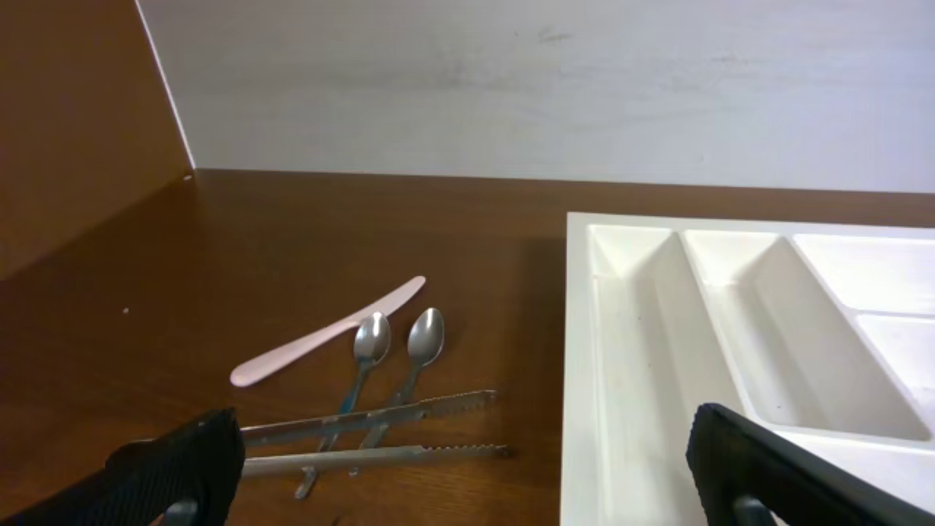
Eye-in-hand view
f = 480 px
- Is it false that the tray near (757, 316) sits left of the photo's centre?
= yes
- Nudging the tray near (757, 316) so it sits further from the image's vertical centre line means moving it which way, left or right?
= right
